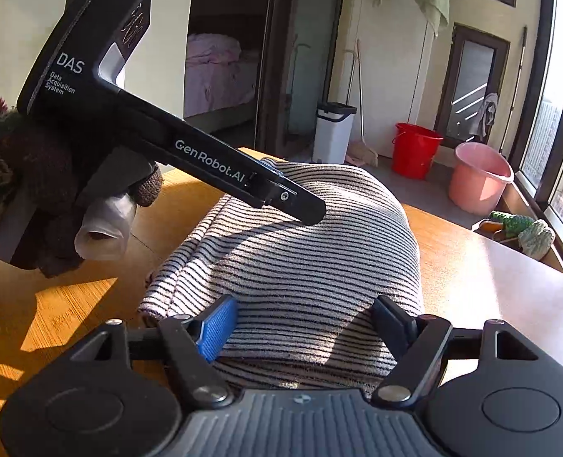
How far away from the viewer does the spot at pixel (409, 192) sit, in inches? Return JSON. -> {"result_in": 70.7}
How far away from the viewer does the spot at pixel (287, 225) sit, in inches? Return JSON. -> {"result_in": 7.5}
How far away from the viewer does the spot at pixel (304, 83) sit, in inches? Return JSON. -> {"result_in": 83.9}
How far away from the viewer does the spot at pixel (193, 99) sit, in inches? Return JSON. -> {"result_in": 72.2}
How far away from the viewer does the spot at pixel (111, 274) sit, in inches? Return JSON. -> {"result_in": 9.1}
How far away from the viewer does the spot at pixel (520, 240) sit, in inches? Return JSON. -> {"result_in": 46.2}
